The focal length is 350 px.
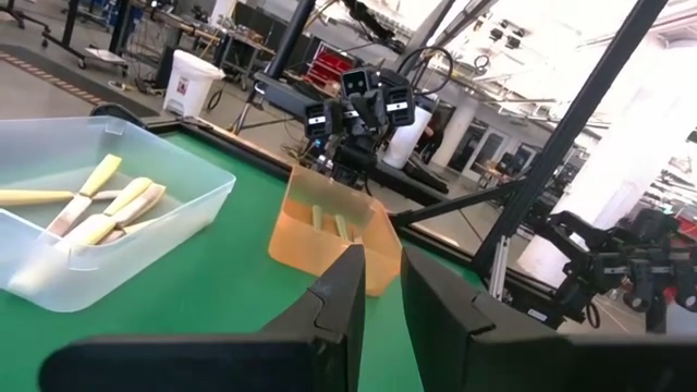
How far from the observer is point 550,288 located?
891 millimetres

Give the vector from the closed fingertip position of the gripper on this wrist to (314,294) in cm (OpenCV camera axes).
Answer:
(-1.8, 0.1, -3.6)

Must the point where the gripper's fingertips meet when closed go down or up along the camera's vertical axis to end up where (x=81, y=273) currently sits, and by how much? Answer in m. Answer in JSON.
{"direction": "down", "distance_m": 0.035}

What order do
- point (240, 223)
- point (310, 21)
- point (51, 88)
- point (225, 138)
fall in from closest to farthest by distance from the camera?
point (240, 223)
point (225, 138)
point (310, 21)
point (51, 88)

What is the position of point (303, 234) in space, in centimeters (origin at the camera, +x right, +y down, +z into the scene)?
(-6.0, 4.4, 44.2)

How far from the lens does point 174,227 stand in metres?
0.358

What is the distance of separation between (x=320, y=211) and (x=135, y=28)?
487.3 centimetres

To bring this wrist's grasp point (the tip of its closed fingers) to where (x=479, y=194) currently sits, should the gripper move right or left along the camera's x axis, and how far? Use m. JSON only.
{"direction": "right", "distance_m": 0.273}

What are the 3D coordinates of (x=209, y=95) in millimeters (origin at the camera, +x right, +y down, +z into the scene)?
(-1455, -1071, 3600)

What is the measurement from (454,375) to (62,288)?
0.984 feet

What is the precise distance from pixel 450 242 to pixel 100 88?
3.733 meters

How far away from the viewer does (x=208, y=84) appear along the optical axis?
341.4 centimetres

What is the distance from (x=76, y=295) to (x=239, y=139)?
2.009 feet

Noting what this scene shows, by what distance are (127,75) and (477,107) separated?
424.9 centimetres

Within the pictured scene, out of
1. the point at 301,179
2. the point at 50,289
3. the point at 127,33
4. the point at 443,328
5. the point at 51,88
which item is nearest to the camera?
the point at 443,328

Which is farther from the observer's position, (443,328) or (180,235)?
(180,235)

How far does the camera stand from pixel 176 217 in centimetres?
35.0

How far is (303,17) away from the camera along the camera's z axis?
1.101m

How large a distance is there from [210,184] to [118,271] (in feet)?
0.664

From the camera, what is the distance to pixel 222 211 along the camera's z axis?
51.1 centimetres

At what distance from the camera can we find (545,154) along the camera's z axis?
0.727 metres

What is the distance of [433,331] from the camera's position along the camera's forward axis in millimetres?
75

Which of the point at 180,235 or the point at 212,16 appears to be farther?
the point at 212,16

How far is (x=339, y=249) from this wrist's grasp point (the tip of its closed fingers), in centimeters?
34.8

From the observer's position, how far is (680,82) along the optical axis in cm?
296.3

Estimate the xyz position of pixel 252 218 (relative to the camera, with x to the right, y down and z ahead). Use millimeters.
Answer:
(-151, 28, 535)

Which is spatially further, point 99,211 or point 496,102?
point 496,102
